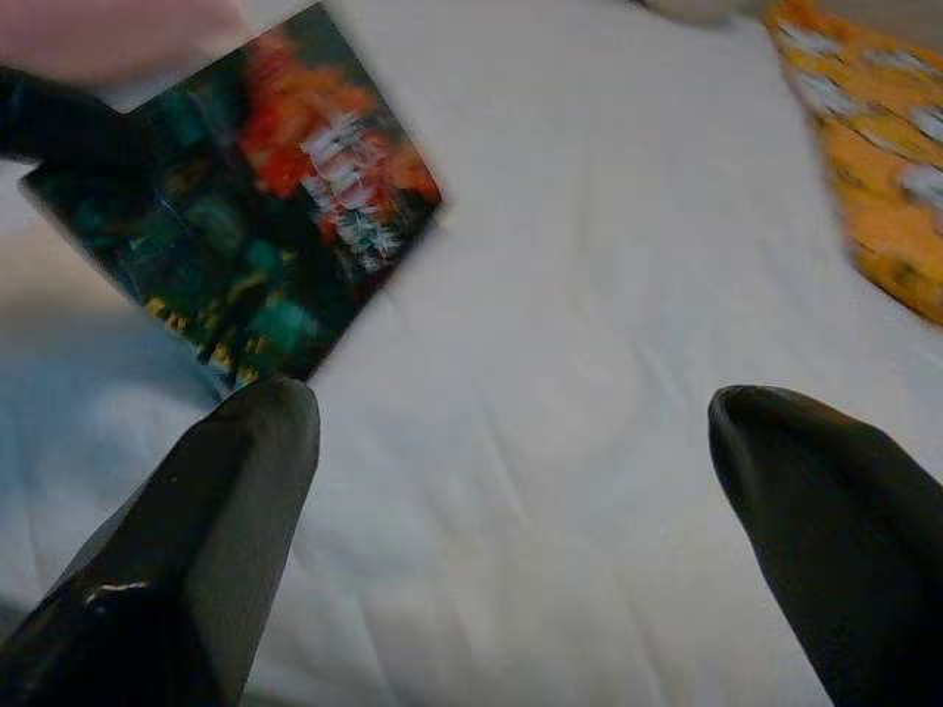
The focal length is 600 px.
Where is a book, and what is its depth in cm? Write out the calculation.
Position in the image: (289, 192)
Endpoints: (169, 89), (334, 344)
Apparent size = √((334 − 169)² + (344 − 89)²) = 304 px
Real size ≈ 14.1 cm
Distance from the camera = focal length × real size ÷ apparent size = 600 × 14.1 ÷ 304 = 27.8 cm
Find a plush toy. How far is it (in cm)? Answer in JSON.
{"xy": [112, 50], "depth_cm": 43.1}
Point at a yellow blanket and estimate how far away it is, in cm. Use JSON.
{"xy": [870, 87], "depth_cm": 78.1}
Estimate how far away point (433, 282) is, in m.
0.36
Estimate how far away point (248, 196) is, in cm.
29.2
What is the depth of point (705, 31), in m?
0.86
